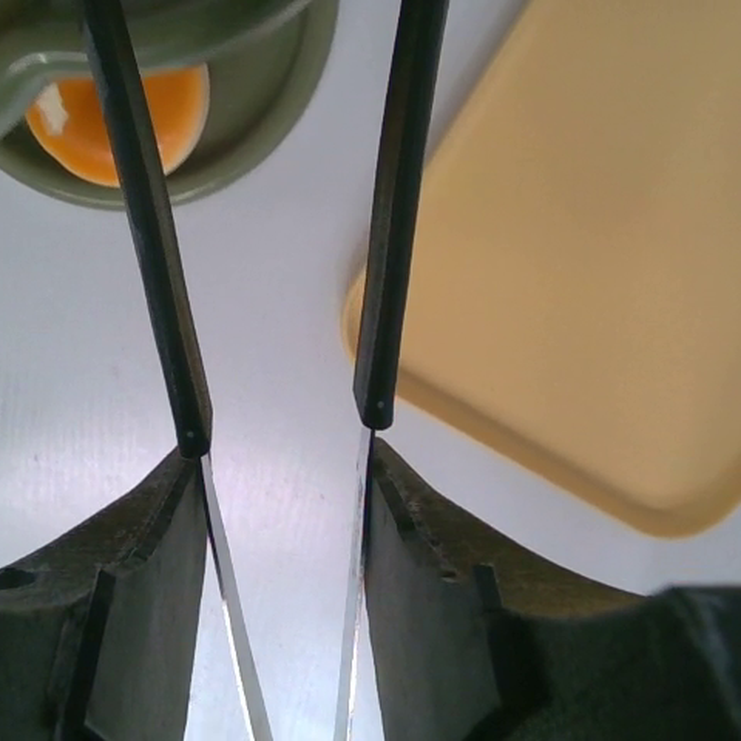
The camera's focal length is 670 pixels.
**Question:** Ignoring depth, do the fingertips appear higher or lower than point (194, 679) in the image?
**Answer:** Higher.

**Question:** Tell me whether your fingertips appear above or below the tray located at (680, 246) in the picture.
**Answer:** Below.

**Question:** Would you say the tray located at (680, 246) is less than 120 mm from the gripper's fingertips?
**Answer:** No.

